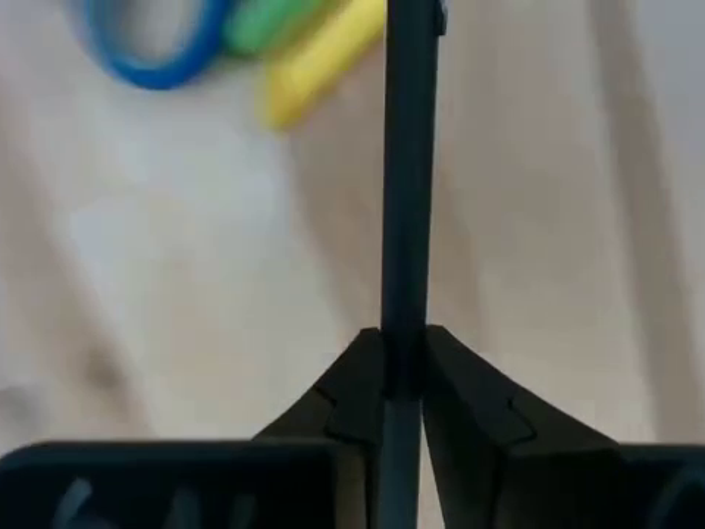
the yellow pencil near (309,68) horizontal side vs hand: Left
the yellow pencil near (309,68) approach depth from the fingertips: 3.8 centimetres
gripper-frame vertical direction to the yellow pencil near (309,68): Up
